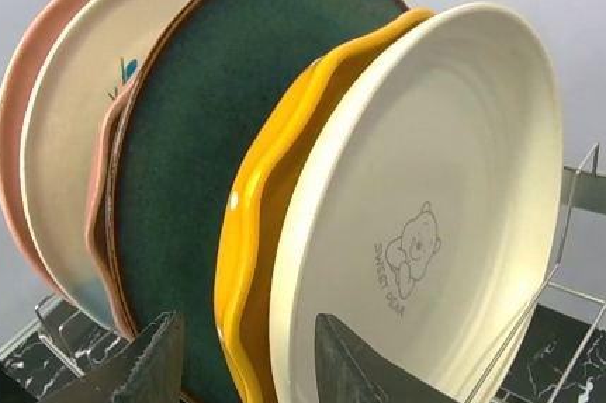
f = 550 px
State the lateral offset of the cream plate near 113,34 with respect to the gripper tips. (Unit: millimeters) left: 64
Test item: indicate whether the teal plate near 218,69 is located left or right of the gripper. left
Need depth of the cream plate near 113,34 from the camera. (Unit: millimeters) 259
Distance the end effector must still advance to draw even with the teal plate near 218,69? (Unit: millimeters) 108
